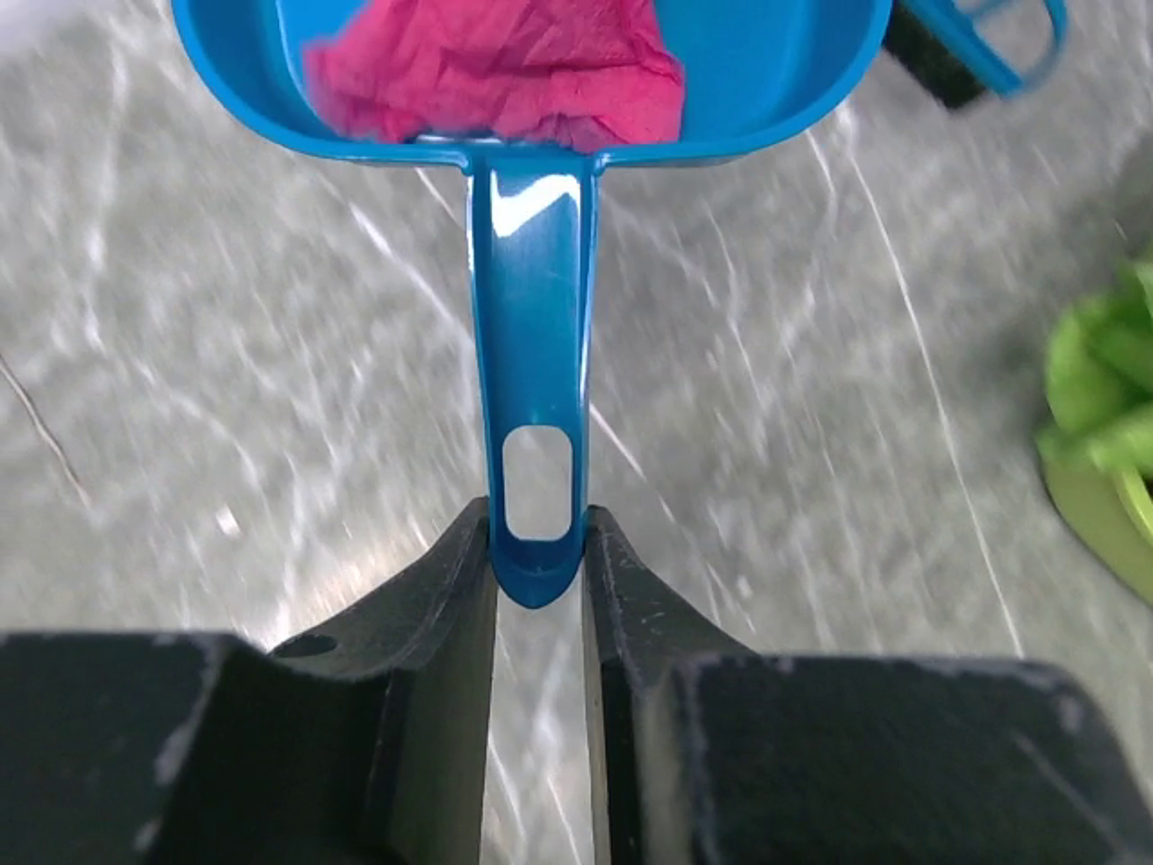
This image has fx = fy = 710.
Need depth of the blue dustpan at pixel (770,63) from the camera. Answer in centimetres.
12.2 cm

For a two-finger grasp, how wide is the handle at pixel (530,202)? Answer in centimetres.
1.7 cm

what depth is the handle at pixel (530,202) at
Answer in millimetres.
107 mm

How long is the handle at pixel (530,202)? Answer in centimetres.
8.0 cm

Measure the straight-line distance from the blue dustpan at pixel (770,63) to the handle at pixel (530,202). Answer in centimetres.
5.2 cm

